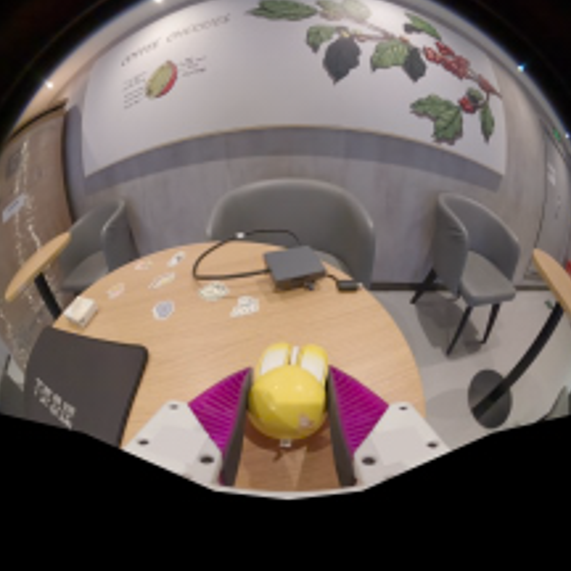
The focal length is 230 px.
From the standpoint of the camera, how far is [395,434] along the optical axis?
2.91 inches

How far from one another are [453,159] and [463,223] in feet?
1.346

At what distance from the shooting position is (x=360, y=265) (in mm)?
852

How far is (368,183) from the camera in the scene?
3.732 feet

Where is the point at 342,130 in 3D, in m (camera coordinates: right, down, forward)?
(0.288, -0.796, 0.966)

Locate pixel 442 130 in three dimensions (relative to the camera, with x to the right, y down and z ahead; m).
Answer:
(0.872, -0.872, 0.817)

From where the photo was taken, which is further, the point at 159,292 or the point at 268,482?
the point at 159,292

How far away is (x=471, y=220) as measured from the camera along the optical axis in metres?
1.061

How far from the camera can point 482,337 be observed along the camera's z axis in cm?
114.7

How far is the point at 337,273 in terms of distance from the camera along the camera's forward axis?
1.110 ft

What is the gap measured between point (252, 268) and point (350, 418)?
11.54 inches

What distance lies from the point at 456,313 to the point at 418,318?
0.363 meters

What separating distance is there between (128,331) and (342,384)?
268 mm

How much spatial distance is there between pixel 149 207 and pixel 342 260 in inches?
49.48

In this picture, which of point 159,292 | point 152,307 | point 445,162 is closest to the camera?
point 152,307

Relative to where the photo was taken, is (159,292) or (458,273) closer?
(159,292)

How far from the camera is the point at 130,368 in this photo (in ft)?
0.644

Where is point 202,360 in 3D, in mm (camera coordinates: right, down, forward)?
(-86, 77, 220)

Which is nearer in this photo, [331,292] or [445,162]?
[331,292]

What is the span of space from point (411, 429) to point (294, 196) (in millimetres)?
1053

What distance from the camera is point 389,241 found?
1.352 metres

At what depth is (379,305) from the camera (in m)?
0.283

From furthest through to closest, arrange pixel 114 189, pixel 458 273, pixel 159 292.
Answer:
pixel 114 189
pixel 458 273
pixel 159 292
